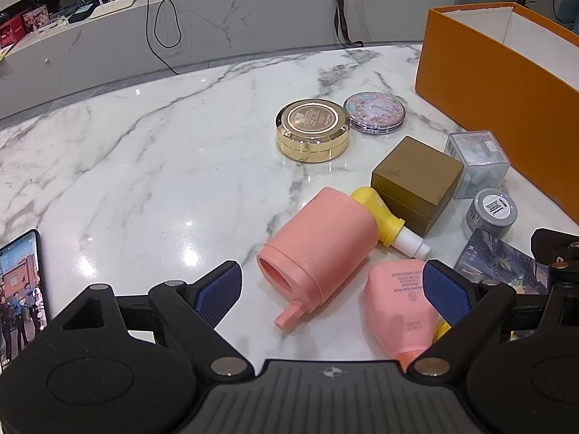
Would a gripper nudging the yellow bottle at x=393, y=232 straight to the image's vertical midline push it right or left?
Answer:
left
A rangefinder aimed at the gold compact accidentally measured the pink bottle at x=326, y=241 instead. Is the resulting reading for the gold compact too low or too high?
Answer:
too low
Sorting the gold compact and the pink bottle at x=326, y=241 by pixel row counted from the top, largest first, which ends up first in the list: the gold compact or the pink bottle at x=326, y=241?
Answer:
the pink bottle
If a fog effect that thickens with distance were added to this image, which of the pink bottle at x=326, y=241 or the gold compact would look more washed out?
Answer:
the gold compact
